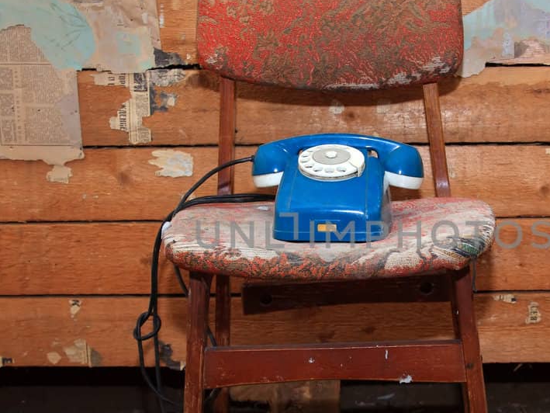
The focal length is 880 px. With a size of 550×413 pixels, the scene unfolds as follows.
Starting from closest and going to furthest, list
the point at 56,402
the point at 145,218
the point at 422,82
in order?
1. the point at 422,82
2. the point at 145,218
3. the point at 56,402

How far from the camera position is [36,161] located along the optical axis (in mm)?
1769

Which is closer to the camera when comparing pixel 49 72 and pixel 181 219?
pixel 181 219

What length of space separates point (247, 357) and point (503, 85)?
781 millimetres

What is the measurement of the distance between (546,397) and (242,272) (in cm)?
112

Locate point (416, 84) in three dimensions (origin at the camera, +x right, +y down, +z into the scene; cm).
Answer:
(24, -21, 150)

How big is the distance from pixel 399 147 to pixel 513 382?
0.92 m

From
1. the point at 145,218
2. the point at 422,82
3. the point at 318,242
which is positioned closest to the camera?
the point at 318,242

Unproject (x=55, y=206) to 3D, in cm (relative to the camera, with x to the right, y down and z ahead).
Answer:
(-43, 0, 178)

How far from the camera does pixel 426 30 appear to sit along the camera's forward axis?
1.45 m

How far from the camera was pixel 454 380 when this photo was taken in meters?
1.19

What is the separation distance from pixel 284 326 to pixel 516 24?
0.74m

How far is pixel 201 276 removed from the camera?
4.07 ft

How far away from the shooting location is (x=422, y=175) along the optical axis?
1.33m

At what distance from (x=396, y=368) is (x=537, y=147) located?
674 millimetres

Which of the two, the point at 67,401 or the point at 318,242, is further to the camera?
the point at 67,401

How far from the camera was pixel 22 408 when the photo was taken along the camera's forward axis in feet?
6.79

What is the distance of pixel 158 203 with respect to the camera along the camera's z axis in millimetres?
1753

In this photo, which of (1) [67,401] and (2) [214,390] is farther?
(1) [67,401]

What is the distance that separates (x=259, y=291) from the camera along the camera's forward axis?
5.48ft

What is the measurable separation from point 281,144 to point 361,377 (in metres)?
0.39

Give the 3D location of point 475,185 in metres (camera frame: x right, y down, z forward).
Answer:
(0.39, -0.04, 1.68)

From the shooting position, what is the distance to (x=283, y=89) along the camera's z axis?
66.9 inches
